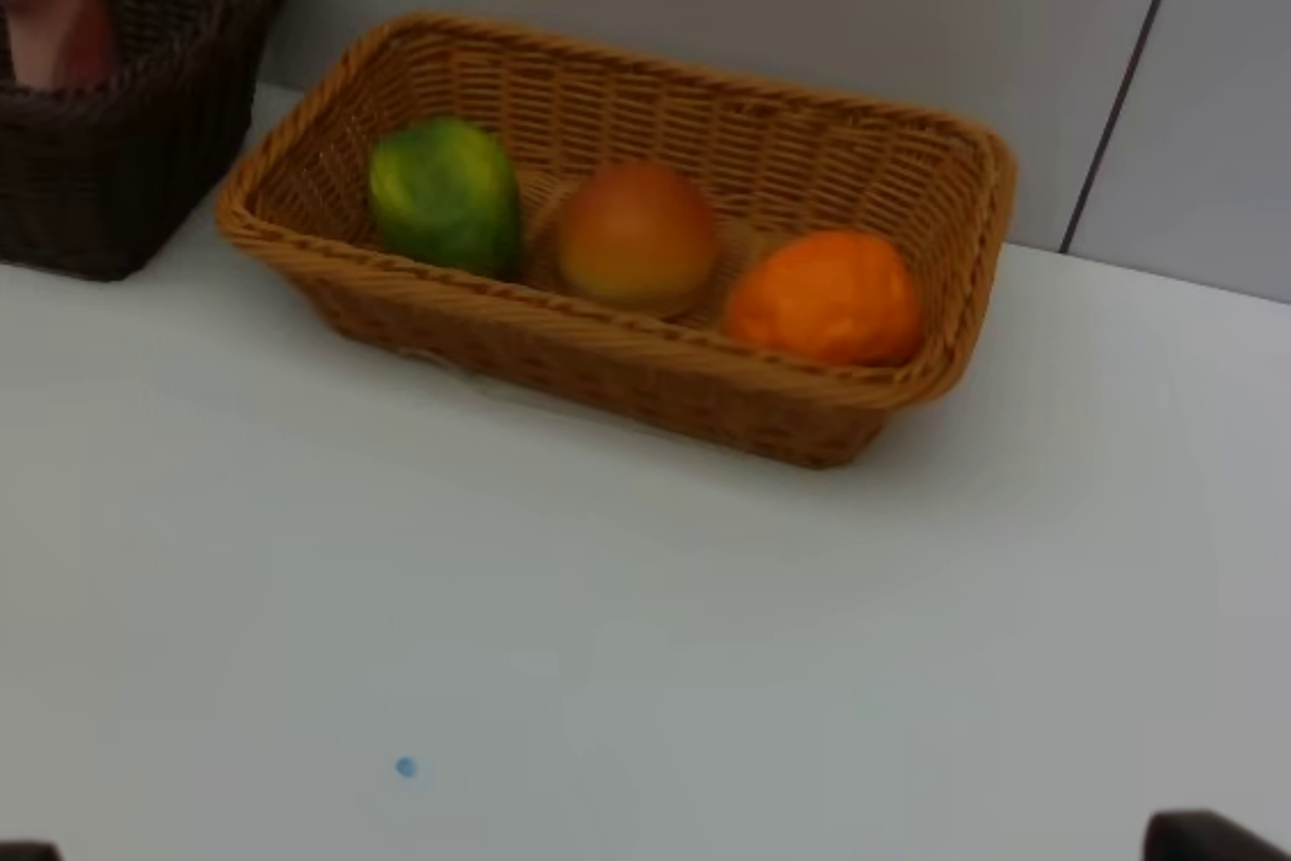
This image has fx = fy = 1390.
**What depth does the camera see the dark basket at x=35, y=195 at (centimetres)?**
54.3

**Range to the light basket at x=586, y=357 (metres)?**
0.515

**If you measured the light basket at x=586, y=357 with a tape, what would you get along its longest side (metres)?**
0.282

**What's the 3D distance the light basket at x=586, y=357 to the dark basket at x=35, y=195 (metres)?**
0.224

